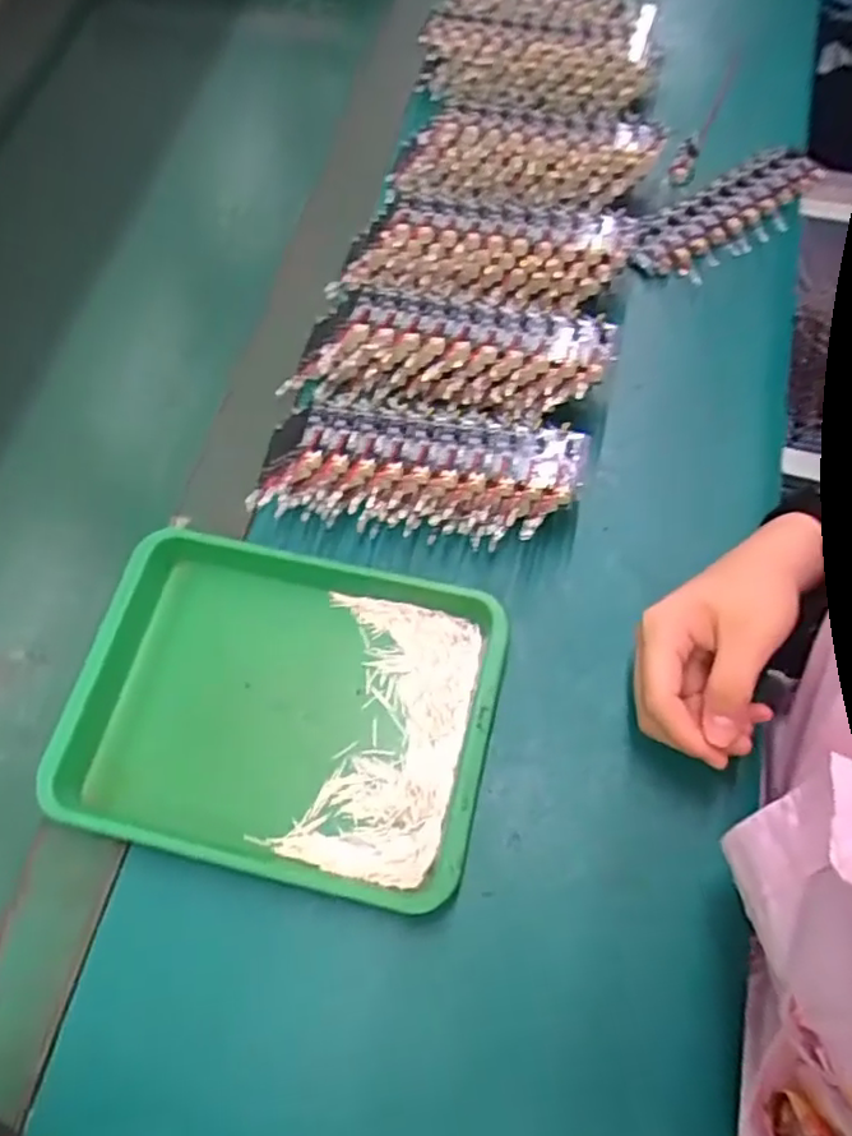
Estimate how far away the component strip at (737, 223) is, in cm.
54.6
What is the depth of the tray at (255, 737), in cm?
41.7
